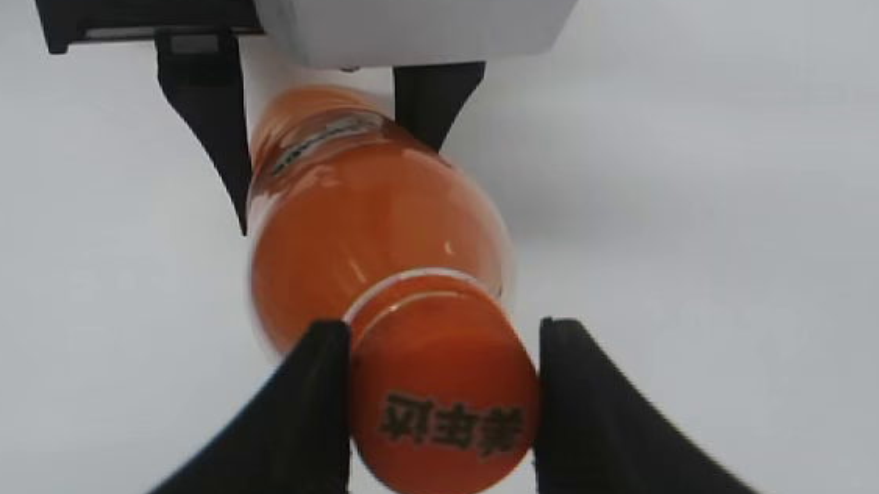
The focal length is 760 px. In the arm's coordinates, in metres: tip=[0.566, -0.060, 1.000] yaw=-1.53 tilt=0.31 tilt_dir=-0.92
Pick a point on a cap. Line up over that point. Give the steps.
Cap: pixel (439, 413)
Where the gripper would land: (447, 383)
Error right in the image: about -0.005 m
Error up in the image: about 0.002 m
Image right, in the arm's axes = (cos(yaw), sin(yaw)) = (cos(-1.53), sin(-1.53)) = (0.041, -0.999)
Image up, in the arm's axes = (-sin(yaw), cos(yaw)) = (0.999, 0.041)
Move = error right * image right + error up * image up = -0.005 * (0.041, -0.999) + 0.002 * (0.999, 0.041) = (0.002, 0.005) m
Target = tip + move = (0.566, -0.060) + (0.002, 0.005) = (0.568, -0.055) m
Length of the move = sqrt(0.002^2 + 0.005^2) = 0.005 m
Already lined up (within 0.02 m)? 0.005 < 0.02, so yes
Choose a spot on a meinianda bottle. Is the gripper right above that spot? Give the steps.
Meinianda bottle: pixel (361, 225)
Where the gripper would land: (447, 383)
Error right in the image: about -0.008 m
Error up in the image: about 0.019 m
Image right, in the arm's axes = (cos(yaw), sin(yaw)) = (cos(-1.53), sin(-1.53)) = (0.041, -0.999)
Image up, in the arm's axes = (-sin(yaw), cos(yaw)) = (0.999, 0.041)
Move = error right * image right + error up * image up = -0.008 * (0.041, -0.999) + 0.019 * (0.999, 0.041) = (0.019, 0.009) m
Target = tip + move = (0.566, -0.060) + (0.019, 0.009) = (0.585, -0.051) m
Length of the move = sqrt(0.019^2 + 0.009^2) = 0.021 m
Lined up (within 0.02 m)? 0.021 >= 0.02, so no
